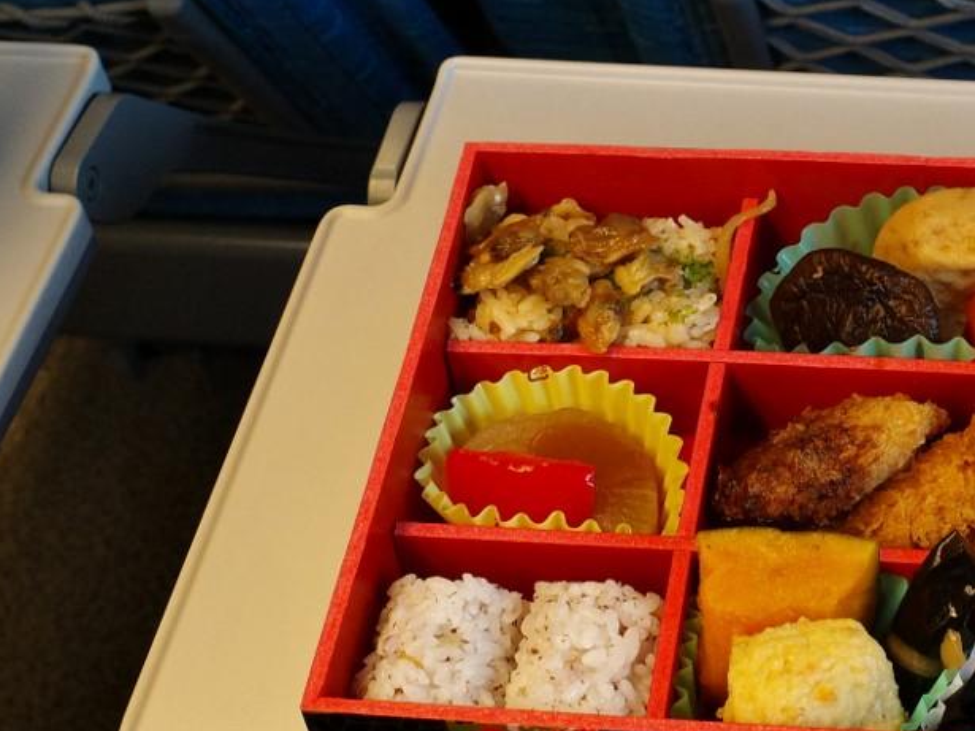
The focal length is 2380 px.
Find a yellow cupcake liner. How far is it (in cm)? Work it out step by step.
Pixel: (536, 403)
Opposite edges: (422, 447), (672, 435)
Apparent size = √((672 - 422)² + (447 - 435)²) = 250 px
Physical size ≈ 5.2 cm
Depth = focal length · physical size / apparent size = 2380 · 5.2 / 250 = 49.5 cm
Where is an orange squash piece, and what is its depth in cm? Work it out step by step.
Pixel: (776, 587)
Opposite edges: (703, 619), (877, 547)
Apparent size = √((877 - 703)² + (619 - 547)²) = 188 px
Physical size ≈ 3.6 cm
Depth = focal length · physical size / apparent size = 2380 · 3.6 / 188 = 45.6 cm
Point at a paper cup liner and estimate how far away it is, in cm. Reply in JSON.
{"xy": [863, 235], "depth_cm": 51.5}
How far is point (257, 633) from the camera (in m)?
0.478
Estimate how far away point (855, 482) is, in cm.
46.4
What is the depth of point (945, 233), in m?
0.491
